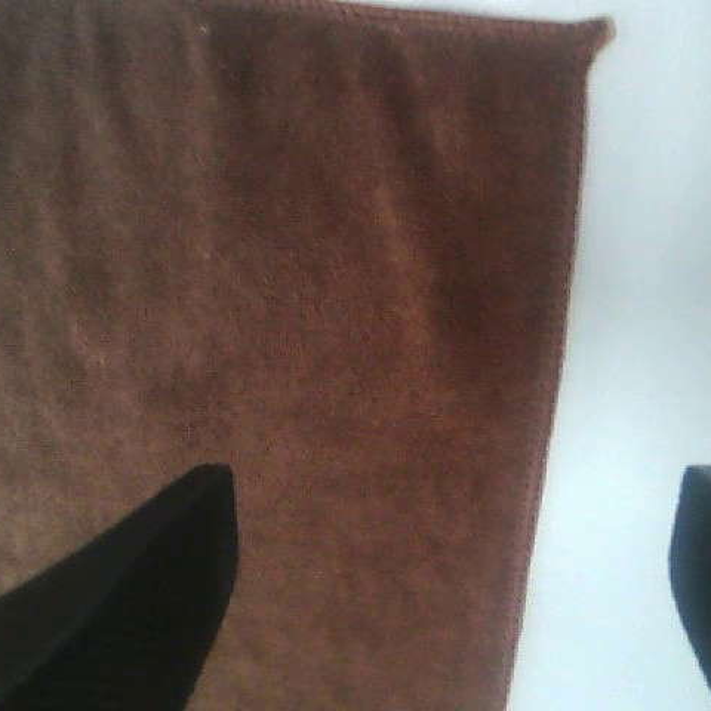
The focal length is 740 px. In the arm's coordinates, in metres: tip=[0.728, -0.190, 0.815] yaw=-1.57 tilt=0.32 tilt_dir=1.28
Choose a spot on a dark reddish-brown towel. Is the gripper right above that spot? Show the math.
Dark reddish-brown towel: at (279, 225)
Where the gripper would land: (529, 390)
Error right in the picture ≈ -0.065 m
Error up in the picture ≈ 0.036 m
Picture right, in the arm's axes = (cos(yaw), sin(yaw)) = (cos(-1.57), sin(-1.57)) = (0.001, -1.000)
Picture up, in the arm's axes = (-sin(yaw), cos(yaw)) = (1.000, 0.001)
Move = error right · picture right + error up · picture up = -0.065 · (0.001, -1.000) + 0.036 · (1.000, 0.001) = (0.036, 0.065) m
Target = tip + move = (0.728, -0.190) + (0.036, 0.065) = (0.764, -0.125) m
Distance to move = √(0.036² + 0.065²) = 0.074 m
Lined up (within 0.02 m)? 0.074 ≥ 0.02, so no
